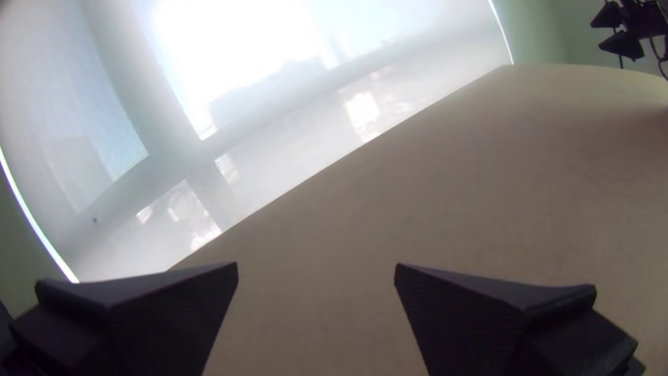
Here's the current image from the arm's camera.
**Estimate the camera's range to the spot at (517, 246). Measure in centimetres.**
About 18 cm.

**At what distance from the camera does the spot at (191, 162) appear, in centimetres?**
About 60 cm.

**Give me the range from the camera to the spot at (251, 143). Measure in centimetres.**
About 65 cm.

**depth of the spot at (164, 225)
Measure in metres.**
About 0.60 m.

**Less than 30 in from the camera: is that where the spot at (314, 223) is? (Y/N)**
Y.

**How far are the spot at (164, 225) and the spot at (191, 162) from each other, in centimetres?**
About 19 cm.

